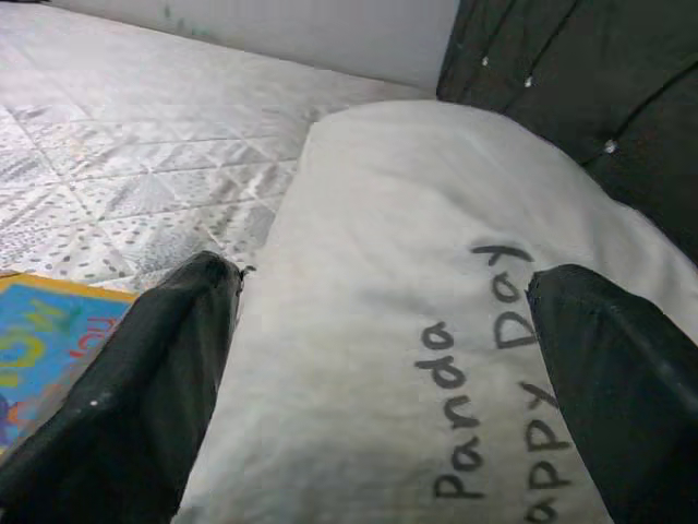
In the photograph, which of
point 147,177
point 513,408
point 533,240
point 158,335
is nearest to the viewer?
point 158,335

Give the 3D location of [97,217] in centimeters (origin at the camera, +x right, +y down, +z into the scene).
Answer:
(-27.3, -4.3, 48.0)

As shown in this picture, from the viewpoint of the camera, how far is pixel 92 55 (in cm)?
99.4

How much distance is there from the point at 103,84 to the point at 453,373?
90.0 cm

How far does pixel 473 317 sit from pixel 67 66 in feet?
3.311

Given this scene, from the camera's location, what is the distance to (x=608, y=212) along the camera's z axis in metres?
0.326

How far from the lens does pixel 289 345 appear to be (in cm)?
23.3

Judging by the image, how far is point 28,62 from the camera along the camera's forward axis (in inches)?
33.94

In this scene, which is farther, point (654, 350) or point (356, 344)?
point (356, 344)

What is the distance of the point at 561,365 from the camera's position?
89 millimetres

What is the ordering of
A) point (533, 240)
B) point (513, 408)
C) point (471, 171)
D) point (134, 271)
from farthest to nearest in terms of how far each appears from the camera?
point (134, 271) > point (471, 171) > point (533, 240) > point (513, 408)

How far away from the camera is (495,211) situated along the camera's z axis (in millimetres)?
283

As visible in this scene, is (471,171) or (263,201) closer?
(471,171)

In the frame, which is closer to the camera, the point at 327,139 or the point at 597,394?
the point at 597,394

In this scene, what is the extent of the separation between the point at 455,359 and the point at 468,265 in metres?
0.053

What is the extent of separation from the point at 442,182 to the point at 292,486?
0.217m

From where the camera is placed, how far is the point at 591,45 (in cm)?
54.5

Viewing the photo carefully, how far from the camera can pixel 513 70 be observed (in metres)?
0.776

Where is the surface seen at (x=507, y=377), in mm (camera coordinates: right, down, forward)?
(76, 58, 213)

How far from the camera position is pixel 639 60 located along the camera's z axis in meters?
0.452

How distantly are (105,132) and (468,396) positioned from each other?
0.672 meters

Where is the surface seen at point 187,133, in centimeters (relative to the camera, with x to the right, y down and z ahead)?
(-26.7, -20.2, 72.8)

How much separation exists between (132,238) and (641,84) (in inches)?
21.21
